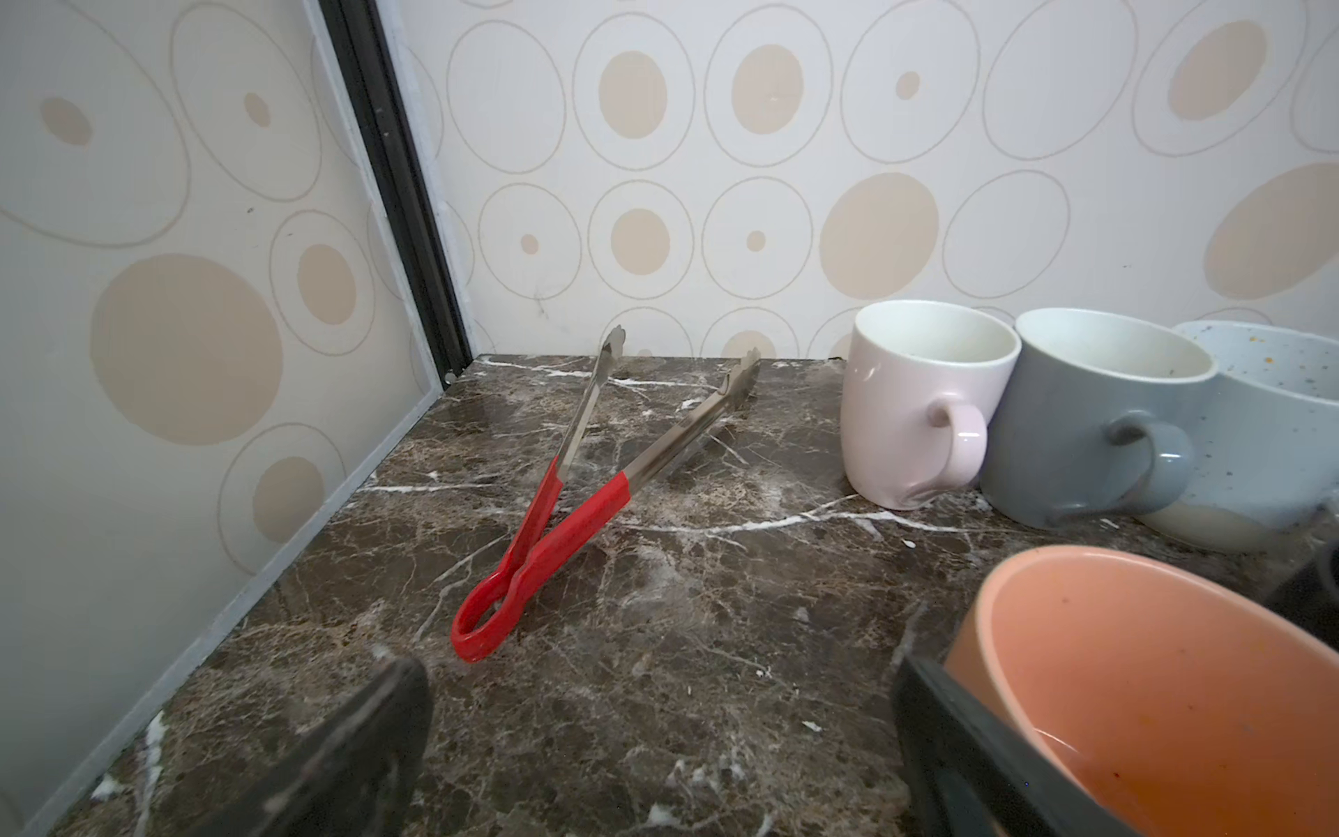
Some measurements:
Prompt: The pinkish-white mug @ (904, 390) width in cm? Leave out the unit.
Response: 7.7

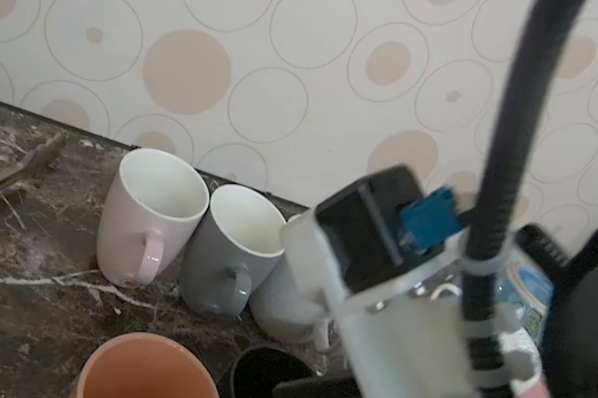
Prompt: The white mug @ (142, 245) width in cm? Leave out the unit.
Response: 7.3

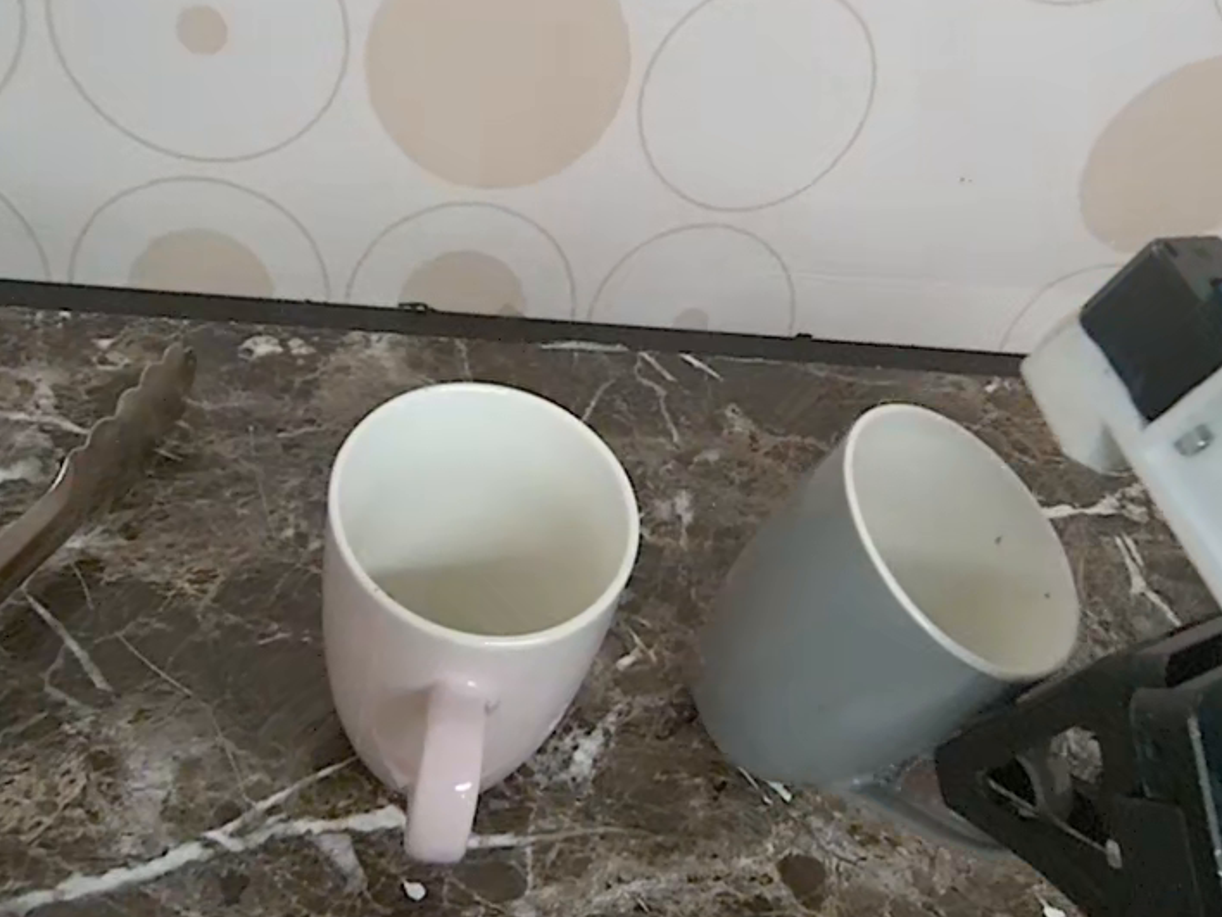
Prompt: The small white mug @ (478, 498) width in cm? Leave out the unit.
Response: 6.9

